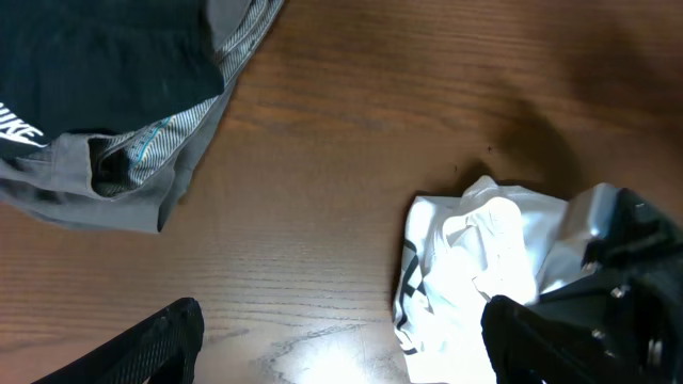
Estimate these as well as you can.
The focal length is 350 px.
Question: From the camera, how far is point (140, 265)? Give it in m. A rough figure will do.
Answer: 0.31

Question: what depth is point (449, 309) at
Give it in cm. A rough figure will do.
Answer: 27

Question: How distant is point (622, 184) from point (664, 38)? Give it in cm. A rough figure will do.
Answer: 15

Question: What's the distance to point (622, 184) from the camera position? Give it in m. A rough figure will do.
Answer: 0.35

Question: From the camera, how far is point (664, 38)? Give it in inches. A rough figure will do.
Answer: 14

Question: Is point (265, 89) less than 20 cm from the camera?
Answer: no

